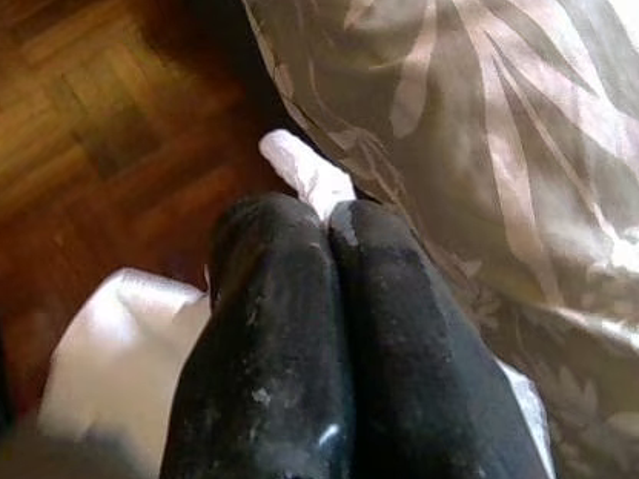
what is distance of point (x=334, y=300) to the camera
(in cm) Roughly is fine. Just the number.

7

What's the camera's distance to point (x=274, y=272)? (in cm) Roughly is fine. Just the number.

7

camera distance: the grey leaf-patterned sheet at (x=527, y=83) less than point (x=378, y=244)?

No

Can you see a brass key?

No

